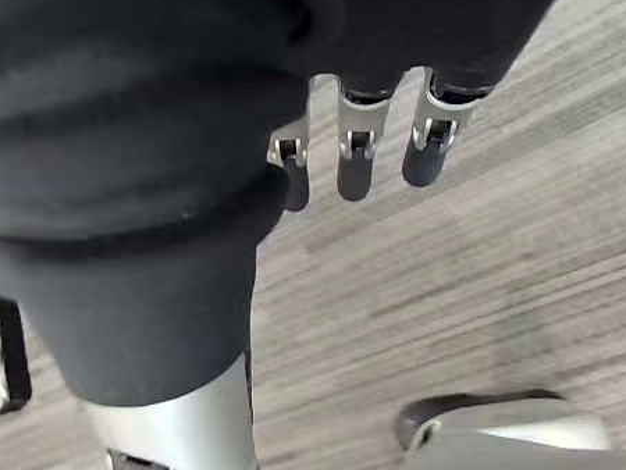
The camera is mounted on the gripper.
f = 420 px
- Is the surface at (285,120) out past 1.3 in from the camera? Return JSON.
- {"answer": true}
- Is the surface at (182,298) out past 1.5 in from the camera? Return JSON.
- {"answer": true}
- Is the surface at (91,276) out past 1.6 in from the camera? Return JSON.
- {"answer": true}
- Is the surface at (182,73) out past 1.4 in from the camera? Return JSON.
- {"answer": true}
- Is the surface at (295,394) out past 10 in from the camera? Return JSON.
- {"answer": true}
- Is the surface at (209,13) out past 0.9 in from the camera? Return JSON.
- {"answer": true}
